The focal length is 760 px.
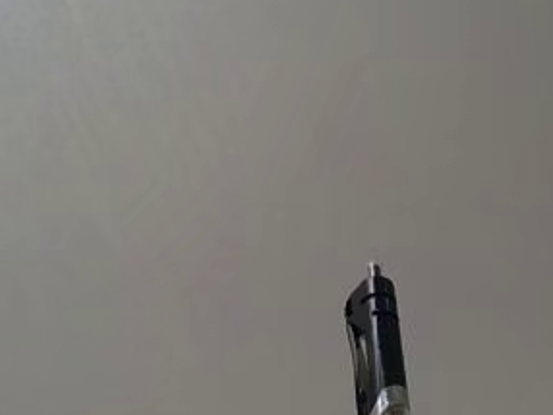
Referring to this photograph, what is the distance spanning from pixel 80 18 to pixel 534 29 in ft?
0.813

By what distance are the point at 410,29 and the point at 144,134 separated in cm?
15.5

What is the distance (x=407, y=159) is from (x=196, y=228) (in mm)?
119

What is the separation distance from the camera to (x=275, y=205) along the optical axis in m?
0.400

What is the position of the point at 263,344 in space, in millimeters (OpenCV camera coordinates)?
(-6, 71, 393)

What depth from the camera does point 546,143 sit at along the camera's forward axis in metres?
0.431

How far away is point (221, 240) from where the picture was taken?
394 millimetres

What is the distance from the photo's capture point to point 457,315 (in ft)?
1.353

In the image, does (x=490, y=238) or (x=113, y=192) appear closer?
(x=113, y=192)

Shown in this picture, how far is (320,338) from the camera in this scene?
0.398 metres

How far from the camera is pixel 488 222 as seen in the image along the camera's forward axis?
1.380 ft

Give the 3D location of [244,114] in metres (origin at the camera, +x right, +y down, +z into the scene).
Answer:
(-0.015, -0.047, 0.401)

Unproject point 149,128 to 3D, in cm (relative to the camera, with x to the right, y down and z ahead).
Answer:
(-6.1, -3.9, 39.3)

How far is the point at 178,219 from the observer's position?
391 mm

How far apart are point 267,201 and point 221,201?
0.024m

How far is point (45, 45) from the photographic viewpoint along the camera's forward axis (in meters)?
0.389

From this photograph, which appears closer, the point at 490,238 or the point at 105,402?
the point at 105,402

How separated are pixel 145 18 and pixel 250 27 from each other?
5.2 centimetres

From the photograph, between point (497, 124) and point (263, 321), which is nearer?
point (263, 321)

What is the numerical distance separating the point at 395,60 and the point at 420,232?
9.5 cm

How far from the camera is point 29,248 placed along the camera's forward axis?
1.244ft
